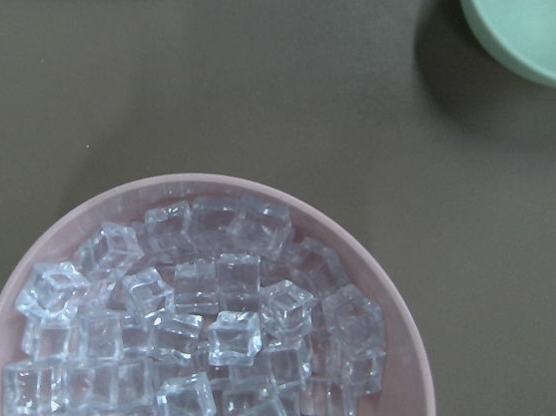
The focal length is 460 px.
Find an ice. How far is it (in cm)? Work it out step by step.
Location: (235, 331)
Edges: (209, 338), (261, 338)
Size in pixels = 261 - 209 = 52 px
Real size ≈ 2.7 cm
Distance = focal length * real size / size in pixels = 460 * 2.7 / 52 = 23.9 cm
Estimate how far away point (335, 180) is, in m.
0.29
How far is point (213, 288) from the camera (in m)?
0.25
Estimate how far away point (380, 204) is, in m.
0.29
